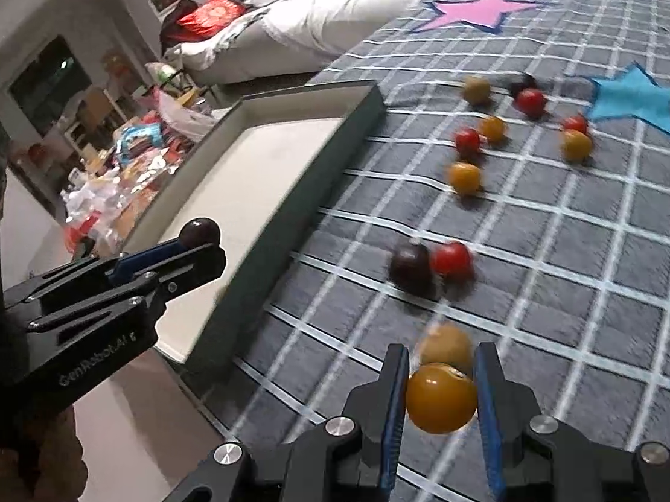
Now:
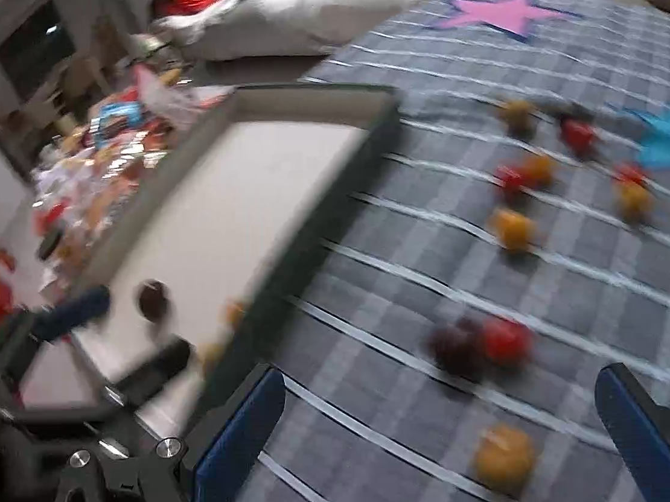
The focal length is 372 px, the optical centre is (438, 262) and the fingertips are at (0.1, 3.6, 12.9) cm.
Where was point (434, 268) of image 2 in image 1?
[397, 214]
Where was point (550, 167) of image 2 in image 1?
[501, 128]
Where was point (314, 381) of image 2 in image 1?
[306, 312]
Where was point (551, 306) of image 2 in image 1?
[495, 234]
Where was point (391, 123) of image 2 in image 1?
[374, 112]
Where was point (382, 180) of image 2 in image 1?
[367, 157]
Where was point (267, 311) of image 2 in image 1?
[269, 261]
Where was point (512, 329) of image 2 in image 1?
[455, 252]
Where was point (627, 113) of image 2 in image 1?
[581, 79]
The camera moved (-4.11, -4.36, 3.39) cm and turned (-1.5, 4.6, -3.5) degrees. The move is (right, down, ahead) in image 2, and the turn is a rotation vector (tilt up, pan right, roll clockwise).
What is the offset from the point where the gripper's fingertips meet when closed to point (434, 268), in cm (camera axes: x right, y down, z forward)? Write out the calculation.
In image 1: (397, 214)
Lens distortion: small
Without the rotation = (397, 214) rotated by (1.5, -4.6, 3.5) degrees = (370, 200)
Parallax in y = 200 - 268 = -68 px
Pixels from centre = 200 - 262 = -62 px
Depth = (focal length · move down - pixels from centre · move ahead) / parallax = (372 · (-4.36) - (-62) · 3.39) / (-68) = (-1621.92 - (-210.18)) / (-68) = -1411.74 / (-68) = 20.8 cm
Right of the camera = (x - centre x) · depth / focal length = (434 - 438) · 20.8 / 372 = -0.2 cm
Down from the camera = (y - centre y) · depth / focal length = (268 - 262) · 20.8 / 372 = 0.3 cm
Offset = (right, down, depth) - fingertips = (-0.2, 0.3, 20.8) - (0.1, 3.6, 12.9) = (-0.3, -3.3, 7.9) cm
Between the fingers? no
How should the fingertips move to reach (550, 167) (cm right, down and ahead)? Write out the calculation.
In image 1: (501, 128)
Lens distortion: small
Without the rotation = (501, 128) rotated by (1.5, -4.6, 3.5) degrees = (479, 122)
Parallax in x = 479 - 550 = -71 px
Pixels from centre = 479 - 438 = 41 px
Depth = (focal length · move right - pixels from centre · move ahead) / parallax = (372 · (-4.11) - 41 · 3.39) / (-71) = (-1528.92 - 138.99) / (-71) = -1667.91 / (-71) = 23.5 cm
Right of the camera ≈ 7.4 cm
Down from the camera ≈ -6.4 cm
Offset = (right, down, depth) - fingertips = (7.4, -6.4, 23.5) - (0.1, 3.6, 12.9) = (7.3, -10.0, 10.6) cm
Between the fingers? no
